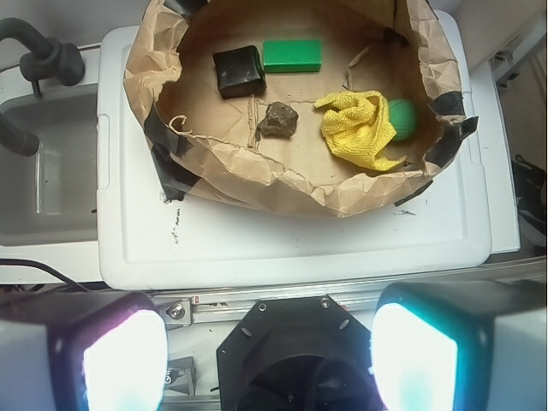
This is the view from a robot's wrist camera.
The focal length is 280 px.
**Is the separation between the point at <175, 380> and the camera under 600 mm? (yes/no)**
yes

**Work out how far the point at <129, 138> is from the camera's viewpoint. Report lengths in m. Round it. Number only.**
0.30

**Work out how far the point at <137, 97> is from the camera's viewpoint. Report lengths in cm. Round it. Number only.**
20

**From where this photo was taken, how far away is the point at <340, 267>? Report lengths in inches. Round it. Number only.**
11

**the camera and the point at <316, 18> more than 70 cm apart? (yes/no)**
no

